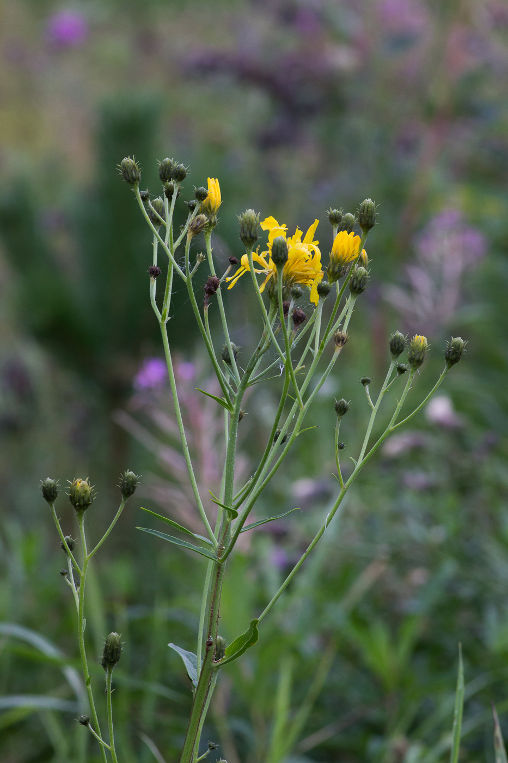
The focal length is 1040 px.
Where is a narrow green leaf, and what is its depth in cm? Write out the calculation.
Pixel: (179, 543)
Edge pixels: (136, 527), (216, 558)
Size in pixels = sqrt((216 - 136)^2 + (558 - 527)^2) = 86 px
Physical size: about 2.5 cm
Depth = focal length * physical size / size in pixels = 1040 * 2.5 / 86 = 30.2 cm
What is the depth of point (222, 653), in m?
0.312
